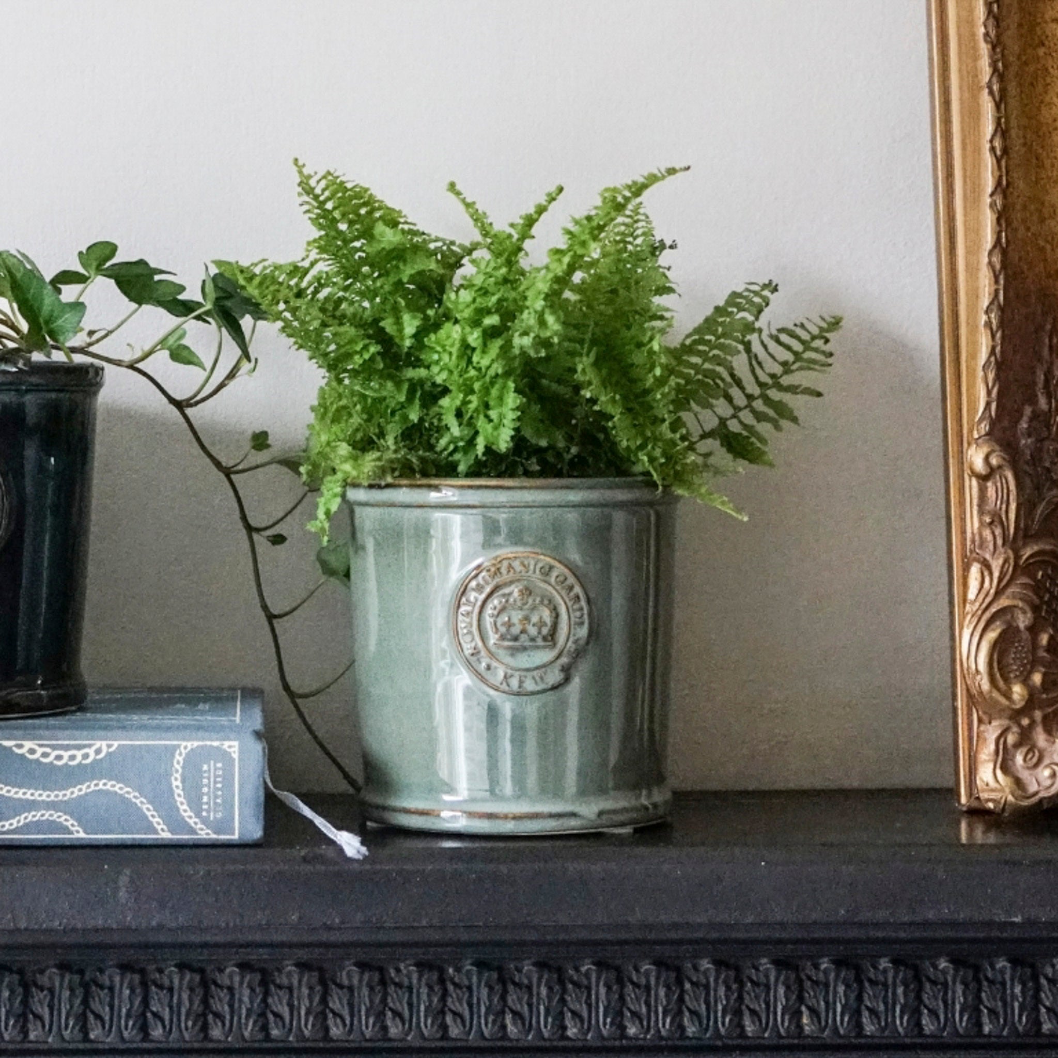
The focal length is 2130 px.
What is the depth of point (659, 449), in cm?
103.4
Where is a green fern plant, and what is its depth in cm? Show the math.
Position in the image: (522, 348)
Edges: (217, 263), (818, 394)
Apparent size = sqrt((818 - 217)**2 + (394 - 263)**2) = 615 px
Real size ~ 30.6 cm
Depth = focal length * real size / apparent size = 2130 * 30.6 / 615 = 106.0 cm
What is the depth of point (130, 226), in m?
1.233
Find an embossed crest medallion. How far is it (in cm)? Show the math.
Position in the image: (520, 622)
Edges: (520, 551), (522, 693)
Apparent size = sqrt((522 - 520)**2 + (693 - 551)**2) = 142 px
Real size ~ 7.0 cm
Depth = focal length * real size / apparent size = 2130 * 7.0 / 142 = 105.0 cm
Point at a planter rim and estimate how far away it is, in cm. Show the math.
Position in the image: (510, 493)
Edges: (345, 493), (672, 493)
Apparent size = 672 - 345 = 327 px
Real size ~ 16.1 cm
Depth = focal length * real size / apparent size = 2130 * 16.1 / 327 = 104.9 cm
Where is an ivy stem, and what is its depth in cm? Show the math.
Position in the image: (254, 566)
Edges: (134, 363), (356, 791)
Apparent size = sqrt((356 - 134)**2 + (791 - 363)**2) = 482 px
Real size ~ 27.3 cm
Depth = focal length * real size / apparent size = 2130 * 27.3 / 482 = 120.6 cm
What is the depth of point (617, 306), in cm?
105.0
